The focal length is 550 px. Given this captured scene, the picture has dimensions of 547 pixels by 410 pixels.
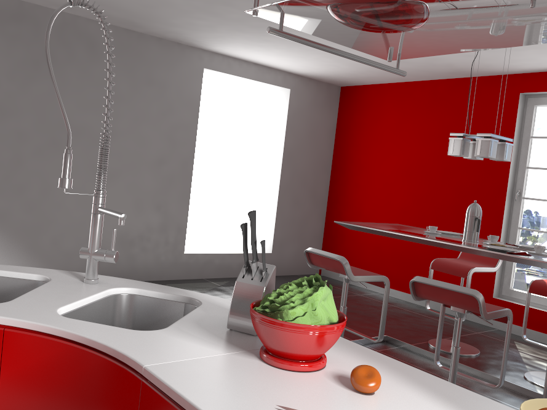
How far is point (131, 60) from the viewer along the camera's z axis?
5510 millimetres

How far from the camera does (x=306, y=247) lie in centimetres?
741

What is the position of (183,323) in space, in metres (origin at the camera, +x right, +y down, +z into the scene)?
(-0.24, 0.32, 1.48)

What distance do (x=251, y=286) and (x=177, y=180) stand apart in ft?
15.4

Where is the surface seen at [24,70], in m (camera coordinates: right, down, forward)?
(-2.26, -1.22, 4.87)

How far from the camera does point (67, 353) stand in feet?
4.28

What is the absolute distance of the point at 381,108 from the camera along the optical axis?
693 cm

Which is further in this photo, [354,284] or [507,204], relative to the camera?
[354,284]

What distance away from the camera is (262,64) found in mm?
6555

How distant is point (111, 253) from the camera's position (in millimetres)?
1794

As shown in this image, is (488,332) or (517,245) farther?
(488,332)

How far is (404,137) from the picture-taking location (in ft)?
21.8

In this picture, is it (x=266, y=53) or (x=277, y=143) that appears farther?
(x=277, y=143)

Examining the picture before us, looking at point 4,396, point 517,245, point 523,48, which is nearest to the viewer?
point 4,396

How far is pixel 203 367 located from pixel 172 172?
16.2 ft

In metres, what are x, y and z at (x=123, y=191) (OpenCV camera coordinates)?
(-1.56, -0.14, 5.63)

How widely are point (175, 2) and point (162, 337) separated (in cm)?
366

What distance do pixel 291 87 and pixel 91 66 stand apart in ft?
8.51

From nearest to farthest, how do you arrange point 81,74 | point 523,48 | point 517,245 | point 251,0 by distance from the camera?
point 517,245 → point 251,0 → point 523,48 → point 81,74

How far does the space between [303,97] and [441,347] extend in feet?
12.1

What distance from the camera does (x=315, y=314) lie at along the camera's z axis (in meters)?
1.21

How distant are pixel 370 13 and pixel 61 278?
53.2 inches

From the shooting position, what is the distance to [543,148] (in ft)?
18.1
